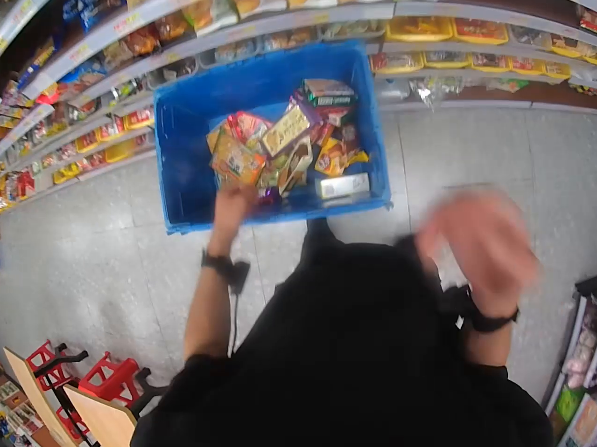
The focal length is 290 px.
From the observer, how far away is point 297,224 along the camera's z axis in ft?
4.856

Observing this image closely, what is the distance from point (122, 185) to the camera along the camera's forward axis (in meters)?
1.499

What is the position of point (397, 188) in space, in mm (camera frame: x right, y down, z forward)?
(486, -173, 1352)

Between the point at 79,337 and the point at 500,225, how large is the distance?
111.91 inches

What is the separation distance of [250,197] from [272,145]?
32.8 cm

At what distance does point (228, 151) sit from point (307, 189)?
28.1 cm

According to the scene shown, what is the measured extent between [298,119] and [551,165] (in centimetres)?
160.2

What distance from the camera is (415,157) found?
4.262 ft

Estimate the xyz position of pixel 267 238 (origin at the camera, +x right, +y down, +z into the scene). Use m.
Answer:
(-0.159, 0.078, 1.483)

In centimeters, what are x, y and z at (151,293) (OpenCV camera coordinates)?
(-94.4, 45.1, 162.9)

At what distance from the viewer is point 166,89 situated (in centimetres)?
67.8

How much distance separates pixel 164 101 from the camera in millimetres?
704

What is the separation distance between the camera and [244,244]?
4.908 ft

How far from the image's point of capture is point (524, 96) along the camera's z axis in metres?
1.650

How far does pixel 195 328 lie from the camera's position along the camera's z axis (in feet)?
1.396

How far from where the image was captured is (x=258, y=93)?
2.586 ft
